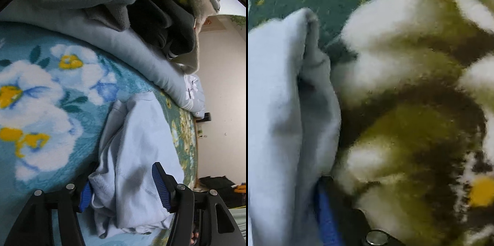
What's the depth to the point at (488, 45) (mm)? Use a full sentence. The camera's distance to the point at (488, 45) comes out to 91 mm.
What's the depth to the point at (339, 18) (mm)? Use a full sentence. The camera's distance to the point at (339, 18) comes out to 129 mm.
What's the depth to the point at (294, 141) (mm)? Use a full sentence. The camera's distance to the point at (294, 141) comes out to 111 mm.
What's the depth to the point at (330, 84) (mm)? Use a full sentence. The camera's distance to the point at (330, 84) comes out to 123 mm.
What's the depth to the point at (361, 114) (mm)? Use a full sentence. The camera's distance to the point at (361, 114) comes out to 119 mm.
What's the depth to the point at (399, 198) (mm)? Use a full sentence. The camera's distance to the point at (399, 198) comes out to 106 mm.
Report the point-to-point distance between the point at (339, 18) and the point at (294, 141). [mm] Use a full sentence. The 3D distance between the point at (339, 18) and the point at (294, 141) comes to 62 mm.
